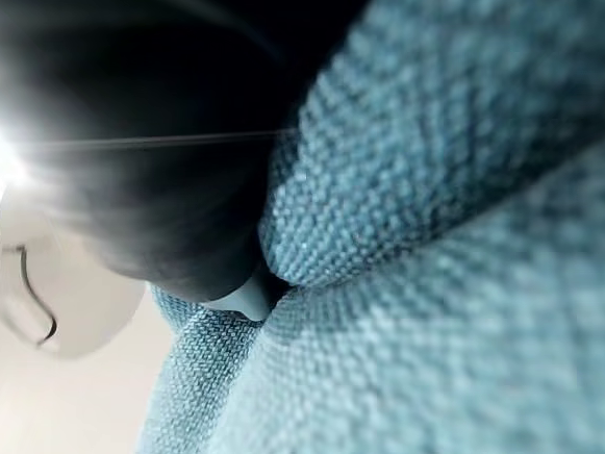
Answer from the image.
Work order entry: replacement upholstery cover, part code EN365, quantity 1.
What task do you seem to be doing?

Possibly handling or pressing into fabric

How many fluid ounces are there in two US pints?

Two US pints equal 32 US fluid ounces.

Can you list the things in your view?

Blue woven fabric, a dark rounded object with a pale tip, a pale surface, a thin dark curved item

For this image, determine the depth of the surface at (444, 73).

1.8 inches

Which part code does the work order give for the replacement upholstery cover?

The part code for the replacement upholstery cover is EN365.

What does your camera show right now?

A close-up of teal-blue woven fabric with deep folds beside a dark, blurry object with a pale tip, with a pale surface and a thin dark curved item at the lower left.

